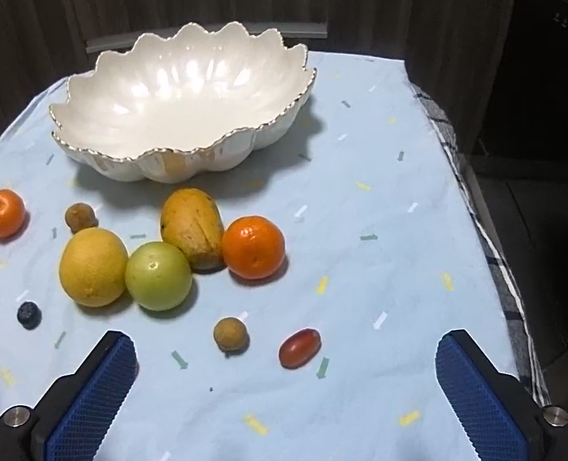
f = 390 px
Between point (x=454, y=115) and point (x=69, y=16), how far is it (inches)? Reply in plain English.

About 38.7 inches apart.

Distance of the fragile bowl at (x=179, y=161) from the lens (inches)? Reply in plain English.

About 11.8 inches from the camera.

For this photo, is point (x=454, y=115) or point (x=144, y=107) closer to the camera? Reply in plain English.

Looks like point (x=144, y=107).

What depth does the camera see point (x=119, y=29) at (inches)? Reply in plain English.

I'd estimate 30.1 inches.

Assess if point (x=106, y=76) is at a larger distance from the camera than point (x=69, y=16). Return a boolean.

false

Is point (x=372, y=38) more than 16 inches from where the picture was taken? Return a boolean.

true

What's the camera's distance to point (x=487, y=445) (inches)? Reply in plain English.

That's 2.9 inches.

